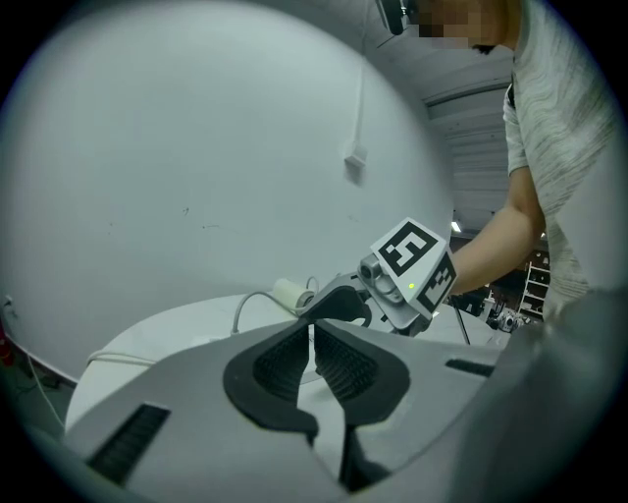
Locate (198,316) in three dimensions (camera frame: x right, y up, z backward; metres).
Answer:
(-0.240, -0.142, -0.249)

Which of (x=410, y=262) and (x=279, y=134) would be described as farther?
(x=279, y=134)

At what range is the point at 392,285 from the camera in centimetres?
14.8

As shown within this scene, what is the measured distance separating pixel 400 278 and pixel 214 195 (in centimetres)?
46.0

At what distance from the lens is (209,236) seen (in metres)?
0.365

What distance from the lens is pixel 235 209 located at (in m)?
0.389

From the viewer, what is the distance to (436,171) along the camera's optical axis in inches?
43.31

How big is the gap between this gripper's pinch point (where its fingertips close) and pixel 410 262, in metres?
0.096

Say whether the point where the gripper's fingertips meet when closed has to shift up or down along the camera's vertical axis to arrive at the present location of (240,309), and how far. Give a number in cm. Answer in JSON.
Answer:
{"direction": "down", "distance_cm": 9.2}

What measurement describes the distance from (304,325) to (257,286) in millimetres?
402

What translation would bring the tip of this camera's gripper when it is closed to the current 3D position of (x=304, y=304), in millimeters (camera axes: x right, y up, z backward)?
(-28, -78, -229)

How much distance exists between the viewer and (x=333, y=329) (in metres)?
0.089

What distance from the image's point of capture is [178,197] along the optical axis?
30.5 cm

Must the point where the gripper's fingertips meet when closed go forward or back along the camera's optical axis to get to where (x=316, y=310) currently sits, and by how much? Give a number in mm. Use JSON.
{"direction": "forward", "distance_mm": 101}

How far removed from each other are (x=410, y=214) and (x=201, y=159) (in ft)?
3.670

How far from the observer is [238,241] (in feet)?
1.340

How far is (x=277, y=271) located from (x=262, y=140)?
424 millimetres

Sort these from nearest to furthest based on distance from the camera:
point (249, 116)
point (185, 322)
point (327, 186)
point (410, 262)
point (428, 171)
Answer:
1. point (410, 262)
2. point (185, 322)
3. point (249, 116)
4. point (327, 186)
5. point (428, 171)

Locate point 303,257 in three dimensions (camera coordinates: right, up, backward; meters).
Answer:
(-0.033, -0.031, -0.525)

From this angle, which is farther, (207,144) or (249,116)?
(249,116)

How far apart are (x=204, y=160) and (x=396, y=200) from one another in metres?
0.908

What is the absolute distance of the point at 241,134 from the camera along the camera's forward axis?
1.162 feet

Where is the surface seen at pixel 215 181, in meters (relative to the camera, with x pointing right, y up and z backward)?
(-0.272, 0.189, -0.349)

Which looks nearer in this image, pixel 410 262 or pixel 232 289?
pixel 410 262

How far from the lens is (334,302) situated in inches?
8.24

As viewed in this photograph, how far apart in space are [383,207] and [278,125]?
1.983 ft

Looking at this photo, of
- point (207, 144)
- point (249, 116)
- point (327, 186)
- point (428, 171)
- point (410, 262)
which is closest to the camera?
point (410, 262)
